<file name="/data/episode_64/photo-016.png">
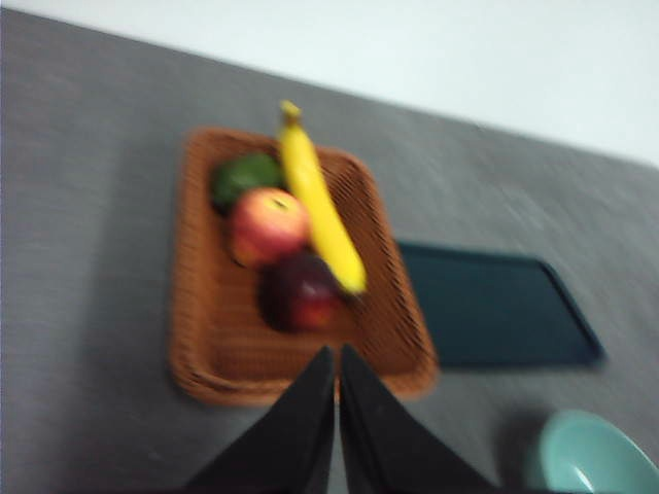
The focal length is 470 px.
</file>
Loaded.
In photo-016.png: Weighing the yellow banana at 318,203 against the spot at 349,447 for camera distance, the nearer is the spot at 349,447.
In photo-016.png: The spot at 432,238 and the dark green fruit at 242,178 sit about 25.9cm from each other.
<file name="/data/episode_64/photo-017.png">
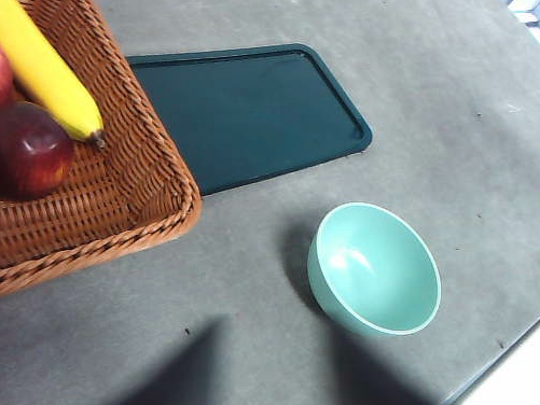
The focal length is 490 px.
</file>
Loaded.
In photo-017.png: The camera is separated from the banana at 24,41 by 38.2cm.
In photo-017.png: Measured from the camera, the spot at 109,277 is 36.6cm away.
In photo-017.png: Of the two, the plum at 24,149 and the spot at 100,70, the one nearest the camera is the plum at 24,149.
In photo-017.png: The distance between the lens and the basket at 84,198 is 38.1cm.
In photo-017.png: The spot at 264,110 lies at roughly 52.9cm from the camera.
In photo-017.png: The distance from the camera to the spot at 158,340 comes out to 35.5cm.
